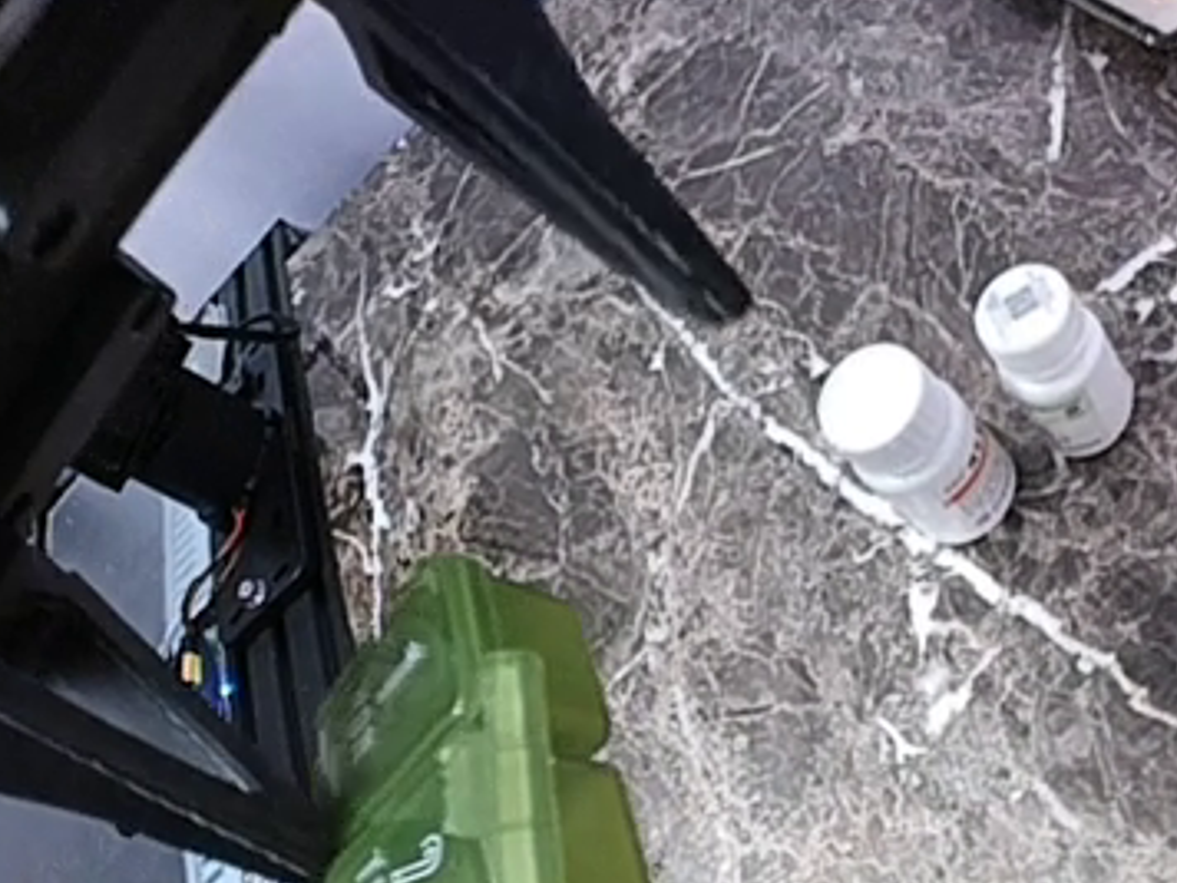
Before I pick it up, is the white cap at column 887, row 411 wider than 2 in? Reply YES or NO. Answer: NO
